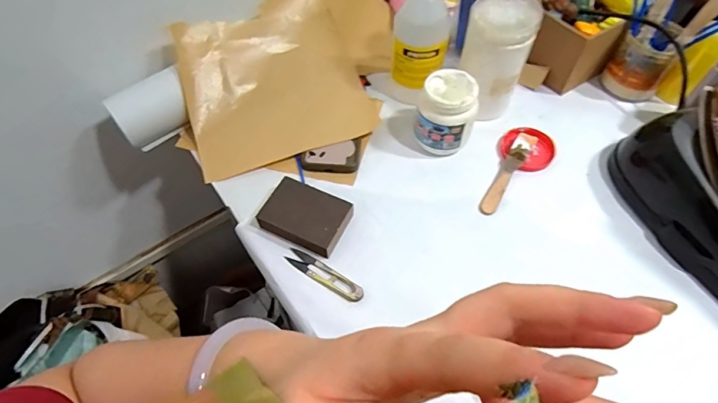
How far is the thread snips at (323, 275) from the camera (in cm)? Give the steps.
Opposite edges: (289, 249), (363, 295)
Physical size ≈ 10.1 cm
Size in pixels = √((363 - 289)² + (295 - 249)²) = 87 px
Focal length ≈ 420 px
Depth = focal length × physical size / size in pixels = 420 × 10.1 / 87 = 48.8 cm
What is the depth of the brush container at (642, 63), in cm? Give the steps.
Opposite edges: (603, 70), (687, 82)
Physical size ≈ 12.5 cm
Size in pixels = √((687 - 603)² + (82 - 70)²) = 85 px
Depth = focal length × physical size / size in pixels = 420 × 12.5 / 85 = 61.8 cm
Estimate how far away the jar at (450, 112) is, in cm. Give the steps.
Opposite edges: (445, 68), (445, 156)
Physical size ≈ 11.6 cm
Size in pixels = 156 - 68 = 88 px
Depth = focal length × physical size / size in pixels = 420 × 11.6 / 88 = 55.4 cm
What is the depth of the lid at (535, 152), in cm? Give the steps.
Opposite edges: (497, 149), (555, 149)
Physical size ≈ 8.1 cm
Size in pixels = 555 - 497 = 58 px
Depth = focal length × physical size / size in pixels = 420 × 8.1 / 58 = 58.7 cm
